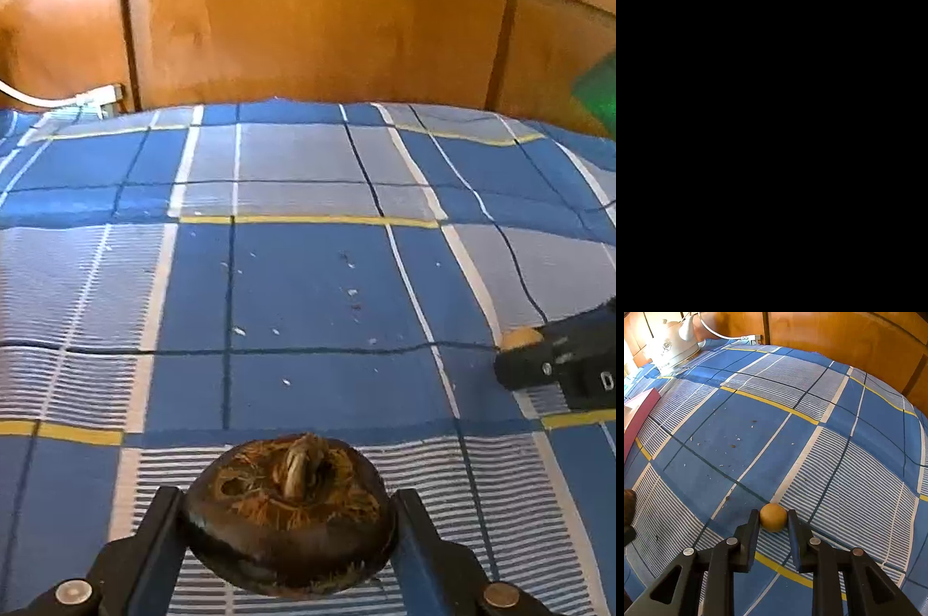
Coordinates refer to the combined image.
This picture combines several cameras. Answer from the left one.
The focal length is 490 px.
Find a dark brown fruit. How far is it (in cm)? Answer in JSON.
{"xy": [290, 527], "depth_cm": 9.5}
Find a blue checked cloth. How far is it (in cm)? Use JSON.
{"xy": [289, 293], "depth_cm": 24.7}
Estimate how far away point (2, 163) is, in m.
0.353
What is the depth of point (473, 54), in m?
0.414
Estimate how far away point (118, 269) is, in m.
0.254
